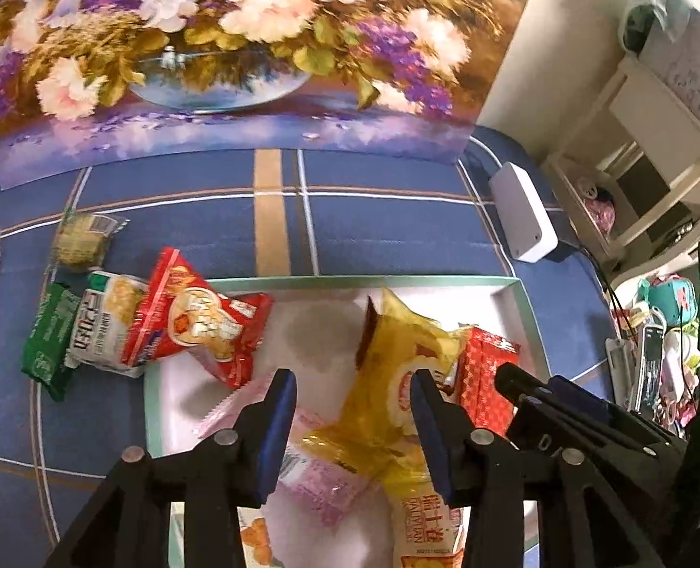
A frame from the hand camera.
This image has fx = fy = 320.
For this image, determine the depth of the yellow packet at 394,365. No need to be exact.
0.16 metres

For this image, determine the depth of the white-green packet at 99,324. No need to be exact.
0.16 metres

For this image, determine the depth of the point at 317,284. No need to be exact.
0.22 metres

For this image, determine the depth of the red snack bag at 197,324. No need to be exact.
0.15 metres

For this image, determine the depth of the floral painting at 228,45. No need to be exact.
0.20 metres

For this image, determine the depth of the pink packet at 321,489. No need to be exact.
0.15 metres

